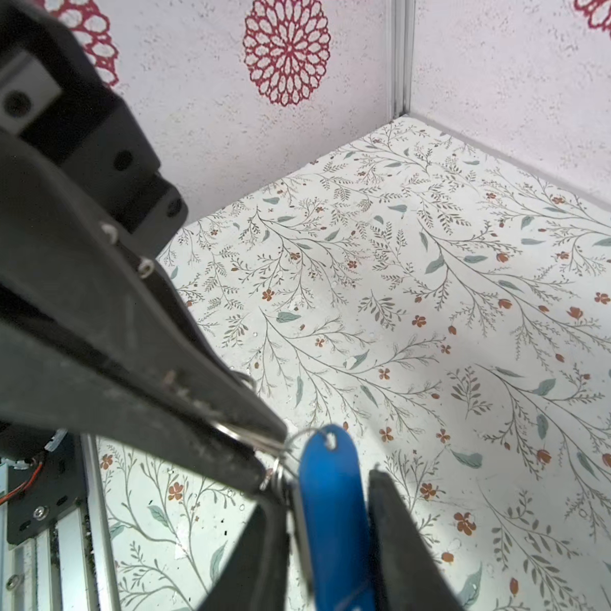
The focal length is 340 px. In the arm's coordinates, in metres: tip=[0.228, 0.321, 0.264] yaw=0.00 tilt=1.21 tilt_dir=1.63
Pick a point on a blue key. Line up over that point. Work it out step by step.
Blue key: pixel (330, 511)
Going straight down, the gripper lands at: (327, 492)
Error right in the image ≈ 0.002 m
Error up in the image ≈ -0.008 m
Image right, in the arm's axes = (cos(yaw), sin(yaw)) = (cos(0.00), sin(0.00)) = (1.000, 0.000)
Image up, in the arm's axes = (-sin(yaw), cos(yaw)) = (0.000, 1.000)
Move = error right × image right + error up × image up = 0.002 × (1.000, 0.000) + (-0.008) × (0.000, 1.000) = (0.002, -0.008) m
Target = tip + move = (0.228, 0.321) + (0.002, -0.008) = (0.230, 0.313) m
Distance to move = √(0.002² + (-0.008)²) = 0.008 m
Lined up to begin with (within 0.02 m)? 0.008 < 0.02, so yes
